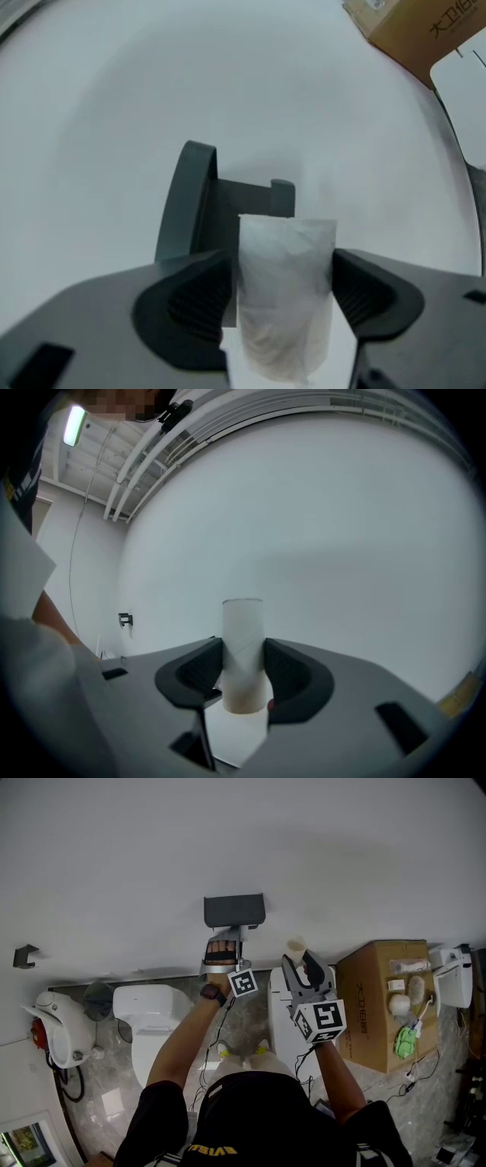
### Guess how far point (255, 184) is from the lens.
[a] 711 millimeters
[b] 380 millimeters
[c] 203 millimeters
c

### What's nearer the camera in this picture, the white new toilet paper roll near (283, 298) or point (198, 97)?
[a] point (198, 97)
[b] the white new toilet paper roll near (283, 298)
b

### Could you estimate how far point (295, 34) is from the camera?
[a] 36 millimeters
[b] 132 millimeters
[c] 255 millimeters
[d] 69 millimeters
c

